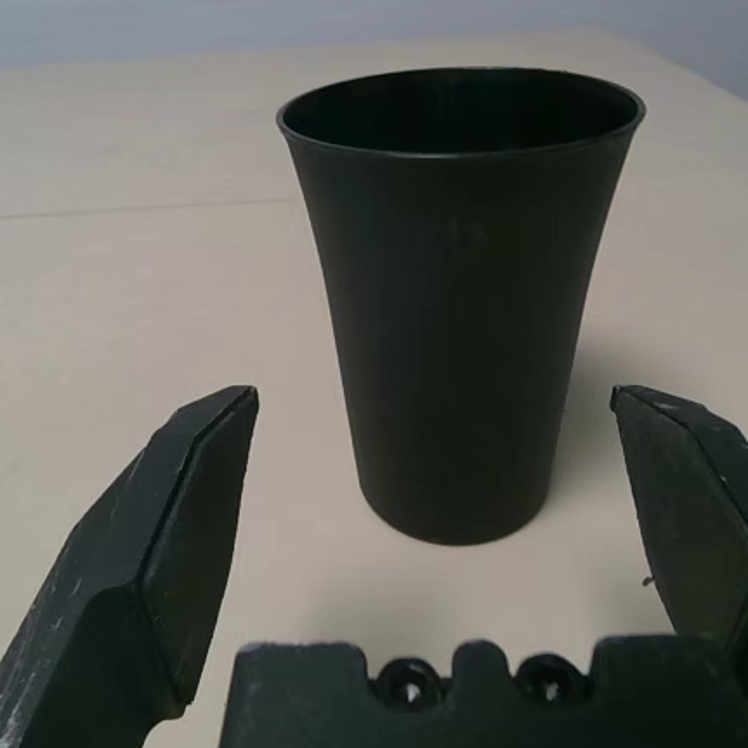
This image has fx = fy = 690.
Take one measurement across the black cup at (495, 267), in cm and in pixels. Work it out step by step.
Real size ≈ 13.0 cm
Edges: (450, 68), (546, 489)
Size in pixels = √((546 − 450)² + (489 − 68)²) = 432 px
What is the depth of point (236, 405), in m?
0.115
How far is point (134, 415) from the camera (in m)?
0.274
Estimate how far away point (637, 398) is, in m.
0.117
